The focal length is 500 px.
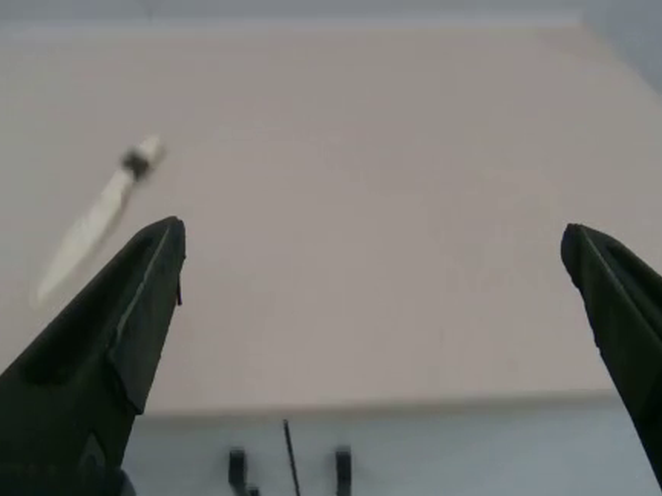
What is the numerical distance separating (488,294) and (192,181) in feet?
0.94

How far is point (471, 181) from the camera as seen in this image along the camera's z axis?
1.549 feet

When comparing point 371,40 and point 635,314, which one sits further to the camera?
point 371,40

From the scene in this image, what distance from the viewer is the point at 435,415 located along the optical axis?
13.61 inches

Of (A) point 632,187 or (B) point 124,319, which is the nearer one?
(B) point 124,319

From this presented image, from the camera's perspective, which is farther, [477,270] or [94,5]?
[94,5]

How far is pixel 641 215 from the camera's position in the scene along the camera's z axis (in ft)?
1.43

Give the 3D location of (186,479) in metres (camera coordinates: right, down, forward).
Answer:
(-0.121, 0.195, 0.420)

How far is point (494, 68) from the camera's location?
2.032 ft

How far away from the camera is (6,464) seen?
62 mm

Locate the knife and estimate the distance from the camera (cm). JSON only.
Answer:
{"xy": [97, 227], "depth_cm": 43.4}

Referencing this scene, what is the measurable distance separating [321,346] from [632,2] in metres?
0.71

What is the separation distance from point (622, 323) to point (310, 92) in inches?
21.00

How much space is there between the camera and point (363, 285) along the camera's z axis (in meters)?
0.39

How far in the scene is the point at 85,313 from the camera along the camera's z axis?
88 millimetres

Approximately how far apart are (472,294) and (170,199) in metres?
0.28

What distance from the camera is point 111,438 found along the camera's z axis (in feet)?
0.28

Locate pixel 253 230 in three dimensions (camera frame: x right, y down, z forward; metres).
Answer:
(-0.066, -0.015, 0.433)
